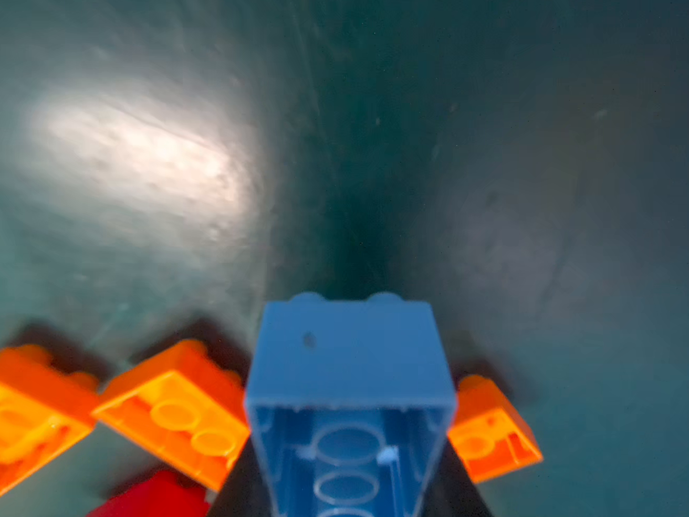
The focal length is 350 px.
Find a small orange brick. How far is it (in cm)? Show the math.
Location: (493, 442)
Edge pixels: (461, 381), (510, 471)
Apparent size = √((510 - 461)² + (471 - 381)²) = 102 px
Real size ≈ 3.3 cm
Distance = focal length × real size / apparent size = 350 × 3.3 / 102 = 11.3 cm
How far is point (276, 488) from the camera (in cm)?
7.3
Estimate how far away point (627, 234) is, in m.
0.092
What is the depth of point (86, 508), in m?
0.160
